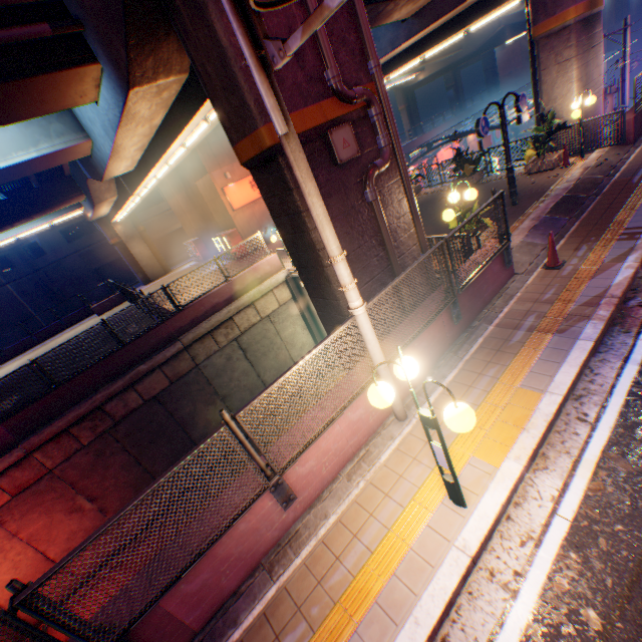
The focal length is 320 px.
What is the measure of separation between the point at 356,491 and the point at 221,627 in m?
2.34

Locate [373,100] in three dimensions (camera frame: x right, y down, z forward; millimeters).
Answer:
(1001, -4185, 6102)

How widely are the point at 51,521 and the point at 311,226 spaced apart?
569 inches

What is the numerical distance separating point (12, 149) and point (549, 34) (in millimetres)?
19357

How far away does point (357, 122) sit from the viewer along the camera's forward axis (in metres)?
6.33

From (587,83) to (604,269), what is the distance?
11344 mm

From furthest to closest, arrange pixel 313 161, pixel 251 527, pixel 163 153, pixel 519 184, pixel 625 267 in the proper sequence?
pixel 519 184
pixel 163 153
pixel 625 267
pixel 313 161
pixel 251 527

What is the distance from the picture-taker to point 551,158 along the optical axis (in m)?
12.8

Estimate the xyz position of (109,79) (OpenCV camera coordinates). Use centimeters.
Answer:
(-473, -540, 719)

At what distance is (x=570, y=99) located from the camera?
504 inches

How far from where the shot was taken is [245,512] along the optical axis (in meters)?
3.98

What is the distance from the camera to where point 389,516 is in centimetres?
436

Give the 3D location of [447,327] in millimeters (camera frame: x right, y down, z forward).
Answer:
(2579, 133, 6523)

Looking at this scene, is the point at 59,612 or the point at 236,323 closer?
the point at 59,612

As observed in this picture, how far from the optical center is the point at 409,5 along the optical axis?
43.0 ft

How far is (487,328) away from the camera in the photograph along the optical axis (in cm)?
676

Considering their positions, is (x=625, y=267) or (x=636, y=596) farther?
(x=625, y=267)

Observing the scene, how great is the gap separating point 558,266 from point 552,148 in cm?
942

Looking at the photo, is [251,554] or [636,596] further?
[251,554]

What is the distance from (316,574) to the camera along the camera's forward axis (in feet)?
13.5

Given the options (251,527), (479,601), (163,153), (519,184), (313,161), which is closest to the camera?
(479,601)

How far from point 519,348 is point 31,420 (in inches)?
590

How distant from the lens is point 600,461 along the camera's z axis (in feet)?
13.4
